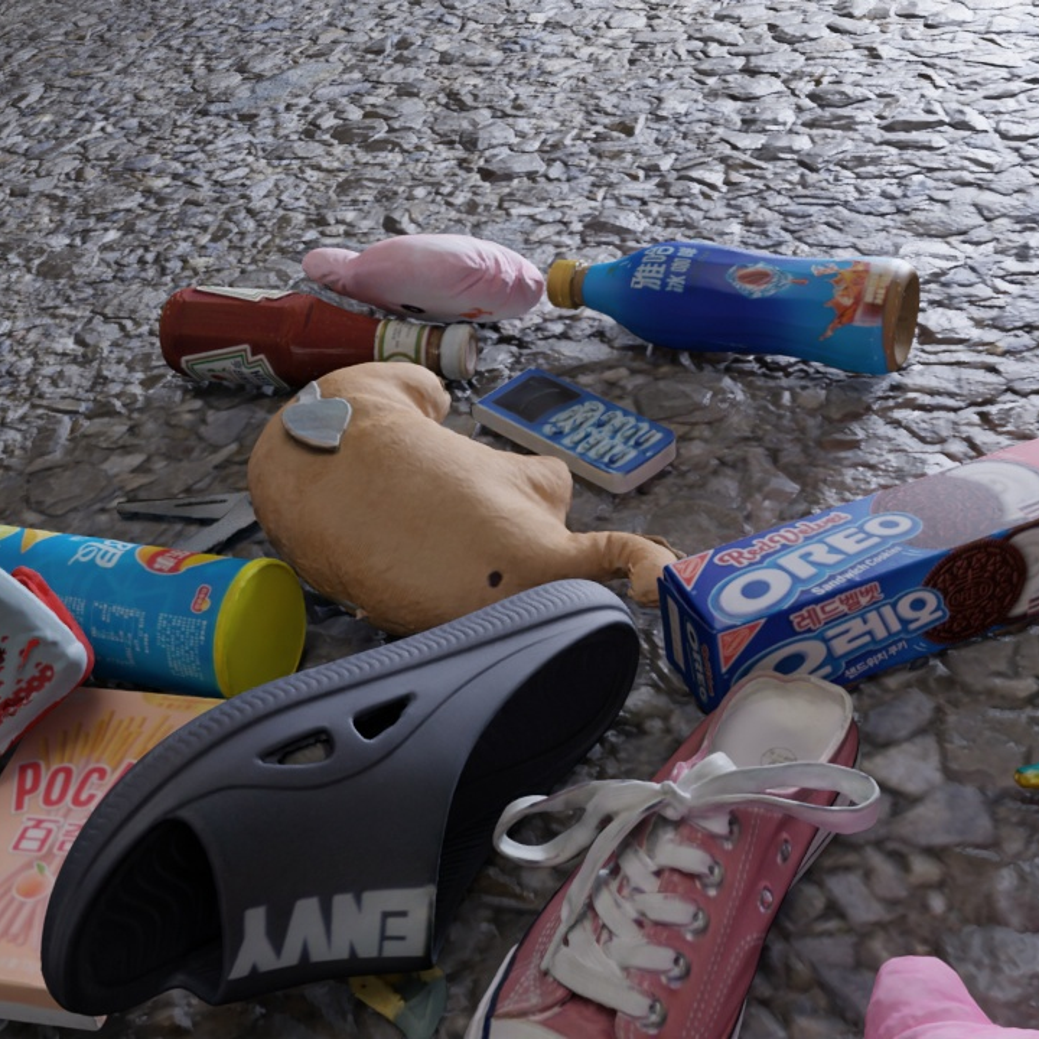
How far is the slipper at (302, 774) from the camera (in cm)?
48.4
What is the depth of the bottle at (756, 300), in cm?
78.2
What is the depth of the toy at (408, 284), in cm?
85.5
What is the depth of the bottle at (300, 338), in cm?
84.1
